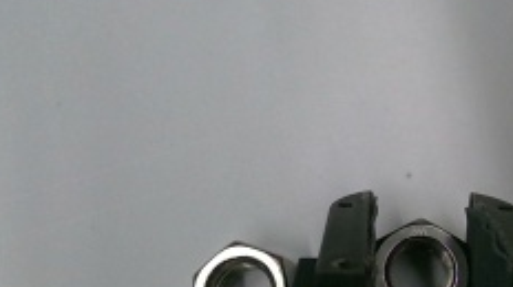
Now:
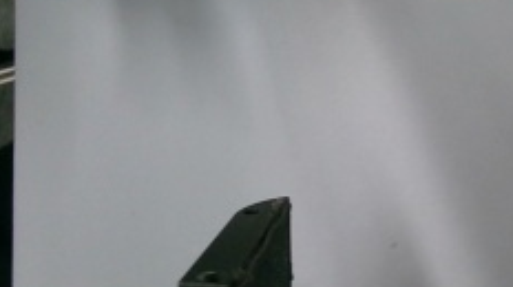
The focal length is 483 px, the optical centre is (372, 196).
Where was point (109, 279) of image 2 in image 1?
[12, 189]
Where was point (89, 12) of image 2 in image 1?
out of view
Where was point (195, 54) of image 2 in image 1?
out of view
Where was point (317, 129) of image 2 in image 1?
[311, 12]
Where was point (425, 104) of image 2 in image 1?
out of view
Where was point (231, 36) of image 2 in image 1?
out of view
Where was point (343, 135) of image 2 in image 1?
[346, 25]
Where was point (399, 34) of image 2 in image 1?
out of view
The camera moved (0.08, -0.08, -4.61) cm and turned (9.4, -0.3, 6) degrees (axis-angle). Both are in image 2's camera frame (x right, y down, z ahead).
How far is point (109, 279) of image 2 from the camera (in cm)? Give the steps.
Match in image 1: (12, 189)
Lens distortion: too large to triangulate
Depth ≈ 16.9 cm
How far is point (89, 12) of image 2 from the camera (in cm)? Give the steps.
Match in image 1: out of view, so can't triangulate
Depth ≈ 22.7 cm
